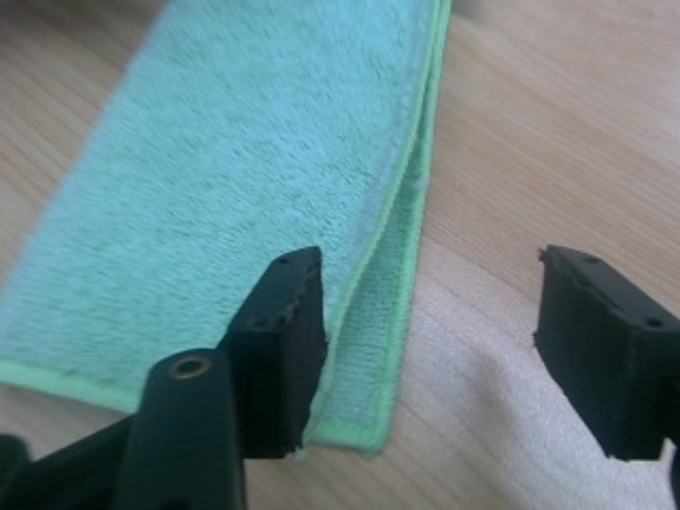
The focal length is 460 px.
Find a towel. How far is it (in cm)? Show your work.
Position in the image: (253, 158)
Opposite edges: (72, 171), (420, 227)
Apparent size = sqrt((420 - 72)^2 + (227 - 171)^2) = 352 px
Physical size ≈ 13.4 cm
Depth = focal length * physical size / apparent size = 460 * 13.4 / 352 = 17.5 cm
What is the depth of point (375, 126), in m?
0.176
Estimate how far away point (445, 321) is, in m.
0.145
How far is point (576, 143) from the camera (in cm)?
17.4
